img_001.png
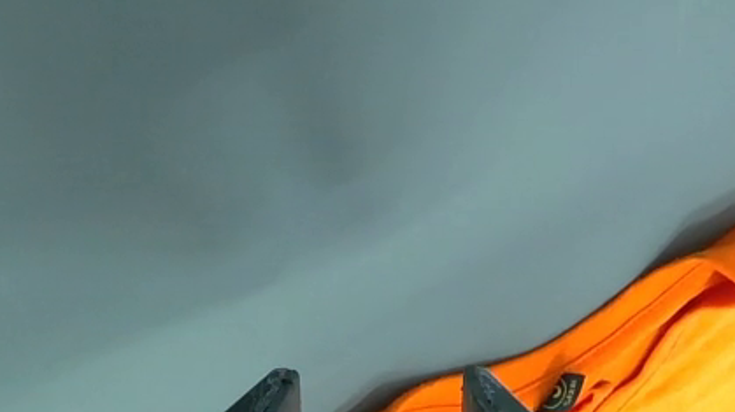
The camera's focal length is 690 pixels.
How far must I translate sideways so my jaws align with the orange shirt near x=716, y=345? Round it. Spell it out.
Right: sixteen centimetres
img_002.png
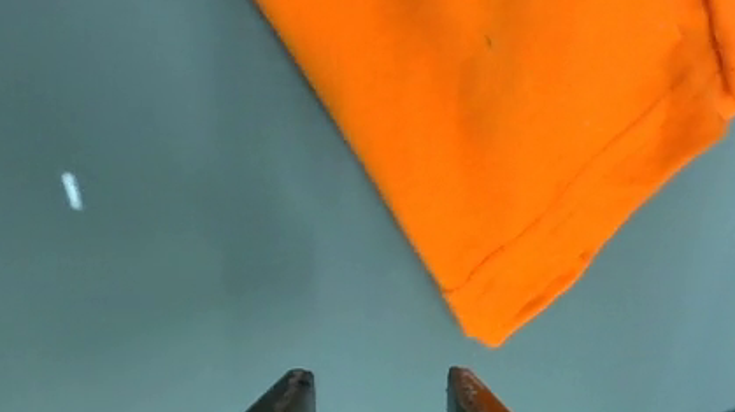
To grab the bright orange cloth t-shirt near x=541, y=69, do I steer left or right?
Right
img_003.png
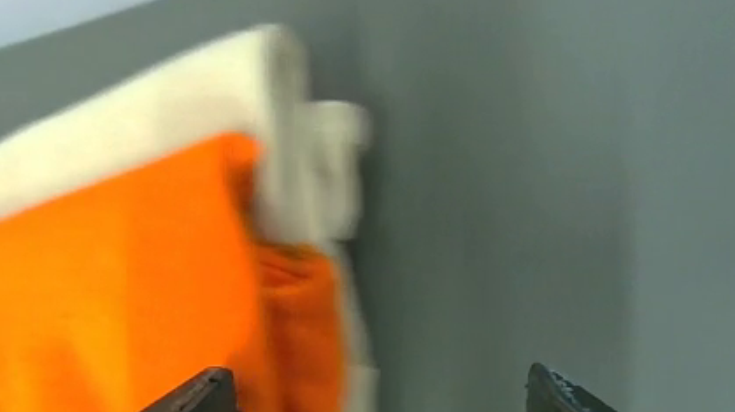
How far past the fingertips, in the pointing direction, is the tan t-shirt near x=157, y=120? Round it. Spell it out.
Seven centimetres
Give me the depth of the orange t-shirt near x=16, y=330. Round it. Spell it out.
Eighteen centimetres
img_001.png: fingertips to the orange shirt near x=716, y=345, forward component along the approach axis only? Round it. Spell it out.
Eleven centimetres
